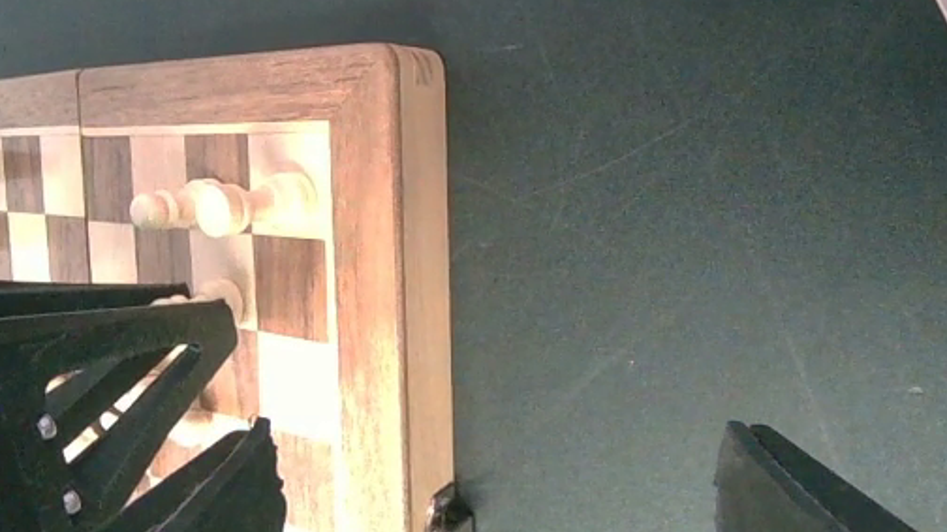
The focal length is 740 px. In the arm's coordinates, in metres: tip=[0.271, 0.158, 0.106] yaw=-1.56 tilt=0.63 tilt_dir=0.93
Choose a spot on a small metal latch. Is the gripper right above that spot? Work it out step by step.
Small metal latch: pixel (450, 529)
Spot straight below the gripper: (700, 316)
Gap right in the picture ≈ -0.068 m
Gap up in the picture ≈ -0.069 m
Picture right, in the arm's axes = (cos(yaw), sin(yaw)) = (cos(-1.56), sin(-1.56)) = (0.011, -1.000)
Picture up, in the arm's axes = (-sin(yaw), cos(yaw)) = (1.000, 0.011)
Move = gap right · picture right + gap up · picture up = -0.068 · (0.011, -1.000) + (-0.069) · (1.000, 0.011) = (-0.070, 0.067) m
Target = tip + move = (0.271, 0.158) + (-0.070, 0.067) = (0.201, 0.225) m
Length of the move = √((-0.070)² + 0.067²) = 0.097 m
Lined up (within 0.02 m)? 0.097 ≥ 0.02, so no
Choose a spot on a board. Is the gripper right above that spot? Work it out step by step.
Board: pixel (341, 358)
Spot straight below the gripper: (700, 316)
Gap right in the picture ≈ -0.095 m
Gap up in the picture ≈ -0.018 m
Picture right, in the arm's axes = (cos(yaw), sin(yaw)) = (cos(-1.56), sin(-1.56)) = (0.011, -1.000)
Picture up, in the arm's axes = (-sin(yaw), cos(yaw)) = (1.000, 0.011)
Move = gap right · picture right + gap up · picture up = -0.095 · (0.011, -1.000) + (-0.018) · (1.000, 0.011) = (-0.019, 0.095) m
Target = tip + move = (0.271, 0.158) + (-0.019, 0.095) = (0.252, 0.253) m
Length of the move = √((-0.019)² + 0.095²) = 0.097 m
Lined up (within 0.02 m)? 0.097 ≥ 0.02, so no
